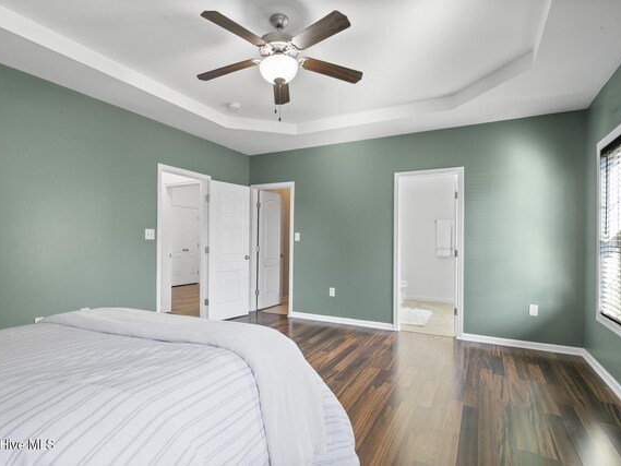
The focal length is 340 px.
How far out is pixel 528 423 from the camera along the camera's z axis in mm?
2230

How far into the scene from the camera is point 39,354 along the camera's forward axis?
1.38 meters

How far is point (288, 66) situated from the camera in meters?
2.40

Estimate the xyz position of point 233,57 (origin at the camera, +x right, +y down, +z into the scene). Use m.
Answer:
(-0.68, -1.54, 2.98)

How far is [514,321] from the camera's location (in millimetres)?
3884

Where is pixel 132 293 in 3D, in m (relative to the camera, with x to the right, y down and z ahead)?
(-1.96, 0.66, 3.72)

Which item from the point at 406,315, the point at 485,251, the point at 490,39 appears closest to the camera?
the point at 490,39

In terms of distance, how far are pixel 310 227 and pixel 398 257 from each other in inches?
54.8

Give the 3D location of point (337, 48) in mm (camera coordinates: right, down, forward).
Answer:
(222, -1514, 2814)

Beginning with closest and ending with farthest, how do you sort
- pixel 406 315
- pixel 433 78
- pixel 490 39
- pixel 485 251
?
pixel 490 39 → pixel 433 78 → pixel 485 251 → pixel 406 315

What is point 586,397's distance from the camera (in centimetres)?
261

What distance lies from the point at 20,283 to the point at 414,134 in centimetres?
448

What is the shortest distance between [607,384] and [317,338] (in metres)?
2.66

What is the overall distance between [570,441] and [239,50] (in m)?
3.58

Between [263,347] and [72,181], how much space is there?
2836 millimetres

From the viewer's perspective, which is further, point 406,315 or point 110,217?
point 406,315

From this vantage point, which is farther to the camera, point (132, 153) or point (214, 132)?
point (214, 132)

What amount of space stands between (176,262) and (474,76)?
6802 mm

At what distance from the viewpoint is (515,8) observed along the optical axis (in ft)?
7.62

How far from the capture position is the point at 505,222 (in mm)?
3945

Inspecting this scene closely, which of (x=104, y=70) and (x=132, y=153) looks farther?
(x=132, y=153)

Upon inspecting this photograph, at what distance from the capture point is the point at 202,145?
472cm

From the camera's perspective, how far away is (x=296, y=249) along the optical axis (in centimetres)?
529
